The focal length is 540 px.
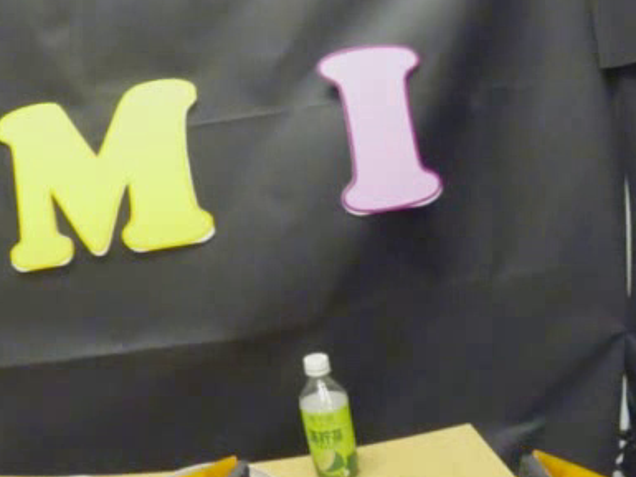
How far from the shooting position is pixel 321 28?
85.0cm

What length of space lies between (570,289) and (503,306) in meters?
0.14

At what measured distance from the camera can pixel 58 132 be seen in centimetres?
80.9

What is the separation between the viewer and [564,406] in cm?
90.4

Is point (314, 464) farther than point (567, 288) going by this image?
No

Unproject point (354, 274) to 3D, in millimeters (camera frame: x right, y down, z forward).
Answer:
(59, 67, 858)

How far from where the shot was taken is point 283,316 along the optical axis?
0.85 m

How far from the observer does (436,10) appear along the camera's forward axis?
2.781 feet

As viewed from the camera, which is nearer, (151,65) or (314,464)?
(314,464)

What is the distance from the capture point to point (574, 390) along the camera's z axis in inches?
35.46

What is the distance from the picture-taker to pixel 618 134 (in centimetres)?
85.7

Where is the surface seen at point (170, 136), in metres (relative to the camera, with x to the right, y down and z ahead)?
(-0.246, -0.194, 0.839)

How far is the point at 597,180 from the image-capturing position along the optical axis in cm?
86.4

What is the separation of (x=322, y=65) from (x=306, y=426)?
638mm

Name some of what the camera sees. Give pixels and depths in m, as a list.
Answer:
- green bottle (327, 434): 0.612 m

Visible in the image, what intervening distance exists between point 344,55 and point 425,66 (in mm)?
141

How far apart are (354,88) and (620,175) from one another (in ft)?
1.72
